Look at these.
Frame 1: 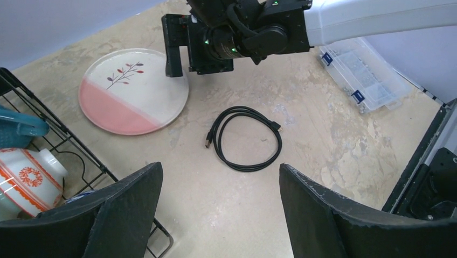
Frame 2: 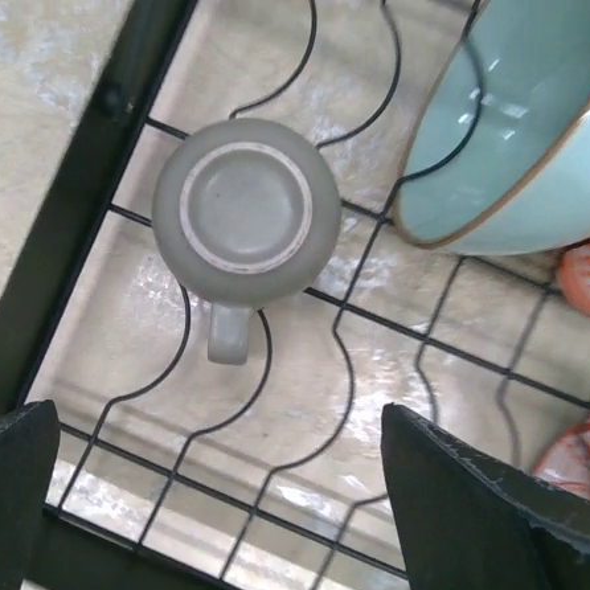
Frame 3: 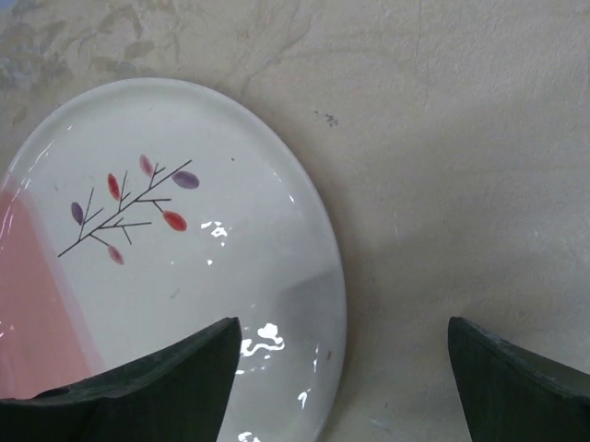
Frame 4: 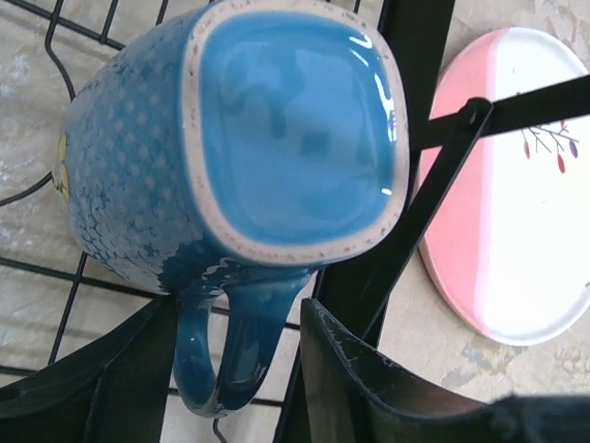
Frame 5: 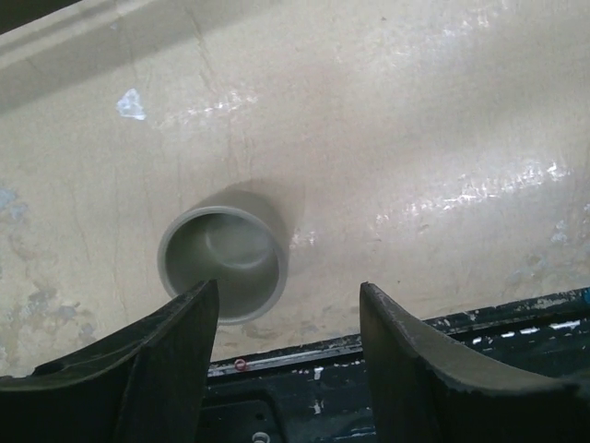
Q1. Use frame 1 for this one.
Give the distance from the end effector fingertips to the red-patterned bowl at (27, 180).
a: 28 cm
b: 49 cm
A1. a: 28 cm

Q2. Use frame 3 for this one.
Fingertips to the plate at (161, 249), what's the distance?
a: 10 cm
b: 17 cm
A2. a: 10 cm

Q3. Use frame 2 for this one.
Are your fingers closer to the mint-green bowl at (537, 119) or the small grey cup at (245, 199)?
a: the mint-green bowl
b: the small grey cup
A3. b: the small grey cup

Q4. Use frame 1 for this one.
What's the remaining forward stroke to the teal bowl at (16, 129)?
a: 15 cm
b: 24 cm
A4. a: 15 cm

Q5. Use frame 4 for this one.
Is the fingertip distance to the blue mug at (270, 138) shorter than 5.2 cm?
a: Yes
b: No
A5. b: No

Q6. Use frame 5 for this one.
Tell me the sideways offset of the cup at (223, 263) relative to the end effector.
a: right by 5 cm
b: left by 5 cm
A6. b: left by 5 cm

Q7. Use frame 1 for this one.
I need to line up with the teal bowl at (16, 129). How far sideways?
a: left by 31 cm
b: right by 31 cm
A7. a: left by 31 cm

